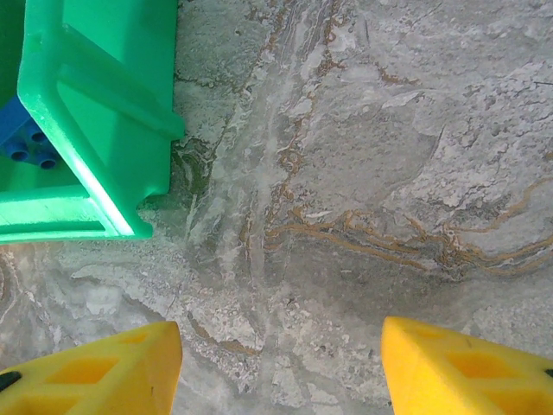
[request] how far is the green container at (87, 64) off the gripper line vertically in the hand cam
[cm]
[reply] 6.7 centimeters up
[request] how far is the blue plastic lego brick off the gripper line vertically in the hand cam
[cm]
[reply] 2.8 centimeters up
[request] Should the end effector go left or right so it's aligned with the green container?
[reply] left
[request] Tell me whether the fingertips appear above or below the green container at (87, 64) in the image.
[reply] below
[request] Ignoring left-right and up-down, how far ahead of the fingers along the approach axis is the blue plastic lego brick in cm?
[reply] about 10.4 centimeters
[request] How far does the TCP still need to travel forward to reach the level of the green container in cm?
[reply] about 5.5 centimeters
